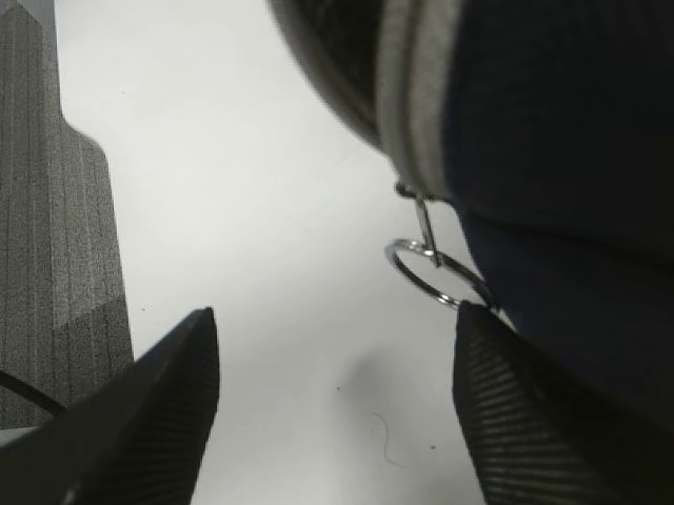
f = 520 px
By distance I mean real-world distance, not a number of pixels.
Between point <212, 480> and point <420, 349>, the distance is 0.085 m.
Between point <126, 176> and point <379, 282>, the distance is 0.154 m.
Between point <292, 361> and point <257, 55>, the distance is 0.176 m.
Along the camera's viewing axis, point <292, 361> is 0.191 m out.
